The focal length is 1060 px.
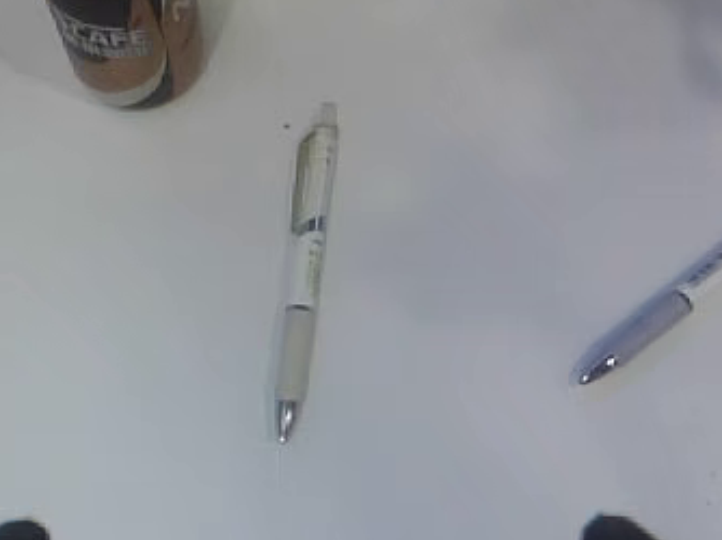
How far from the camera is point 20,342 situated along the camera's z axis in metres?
0.418

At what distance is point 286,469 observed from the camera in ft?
1.338

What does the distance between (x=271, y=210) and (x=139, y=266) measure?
0.060 m

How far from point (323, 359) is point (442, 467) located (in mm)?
63

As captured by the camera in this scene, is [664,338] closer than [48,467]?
No

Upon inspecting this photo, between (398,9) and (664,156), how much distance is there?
0.132 m

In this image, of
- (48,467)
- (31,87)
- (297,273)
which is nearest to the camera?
(48,467)

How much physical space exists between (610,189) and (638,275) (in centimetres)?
3.9

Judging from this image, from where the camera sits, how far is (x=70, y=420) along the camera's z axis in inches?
16.09

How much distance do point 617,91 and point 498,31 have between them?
5.8cm

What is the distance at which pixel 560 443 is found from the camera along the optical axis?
41.9cm

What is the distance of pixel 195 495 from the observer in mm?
402

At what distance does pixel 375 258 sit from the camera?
441 millimetres

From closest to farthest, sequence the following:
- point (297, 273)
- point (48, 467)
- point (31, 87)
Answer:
1. point (48, 467)
2. point (297, 273)
3. point (31, 87)

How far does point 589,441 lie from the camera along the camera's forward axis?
42.0 centimetres

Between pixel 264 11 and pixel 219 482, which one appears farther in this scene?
pixel 264 11

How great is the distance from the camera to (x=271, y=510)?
402mm

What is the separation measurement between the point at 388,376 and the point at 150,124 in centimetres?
15.0

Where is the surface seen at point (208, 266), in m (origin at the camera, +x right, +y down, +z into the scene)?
(-0.063, -0.001, 0.434)

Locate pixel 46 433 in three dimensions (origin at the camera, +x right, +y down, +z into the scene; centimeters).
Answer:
(-12.3, 6.4, 40.6)

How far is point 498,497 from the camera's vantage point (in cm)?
41.0

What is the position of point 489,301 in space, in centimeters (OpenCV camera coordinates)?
(5.2, 1.3, 43.7)

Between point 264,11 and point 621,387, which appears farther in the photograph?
point 264,11
